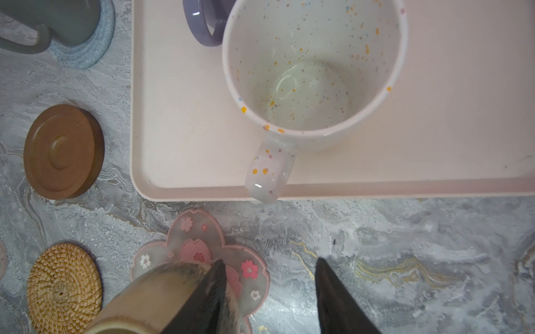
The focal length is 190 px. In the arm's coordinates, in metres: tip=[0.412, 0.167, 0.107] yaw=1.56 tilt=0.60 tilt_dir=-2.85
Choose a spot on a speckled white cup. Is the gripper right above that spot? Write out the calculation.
Speckled white cup: pixel (313, 72)
Going straight down, the gripper lands at: (285, 227)
Error right in the image ≈ 0.029 m
Error up in the image ≈ 0.133 m
Image right, in the arm's axes = (cos(yaw), sin(yaw)) = (cos(1.56), sin(1.56)) = (0.011, 1.000)
Image up, in the arm's axes = (-sin(yaw), cos(yaw)) = (-1.000, 0.011)
Move = error right * image right + error up * image up = 0.029 * (0.011, 1.000) + 0.133 * (-1.000, 0.011) = (-0.133, 0.030) m
New position = tip + move = (0.412, 0.167) + (-0.133, 0.030) = (0.279, 0.197) m
Distance to move = sqrt((-0.133)^2 + 0.030^2) = 0.136 m
Lined up (within 0.02 m)? 0.136 >= 0.02, so no
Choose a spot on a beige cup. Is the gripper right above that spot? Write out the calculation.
Beige cup: pixel (162, 295)
Going straight down, the gripper lands at: (285, 227)
Error right in the image ≈ -0.074 m
Error up in the image ≈ -0.028 m
Image right, in the arm's axes = (cos(yaw), sin(yaw)) = (cos(1.56), sin(1.56)) = (0.011, 1.000)
Image up, in the arm's axes = (-sin(yaw), cos(yaw)) = (-1.000, 0.011)
Move = error right * image right + error up * image up = -0.074 * (0.011, 1.000) + (-0.028) * (-1.000, 0.011) = (0.027, -0.074) m
New position = tip + move = (0.412, 0.167) + (0.027, -0.074) = (0.439, 0.093) m
Distance to move = sqrt(0.027^2 + (-0.074)^2) = 0.079 m
Lined up (within 0.02 m)? 0.079 >= 0.02, so no
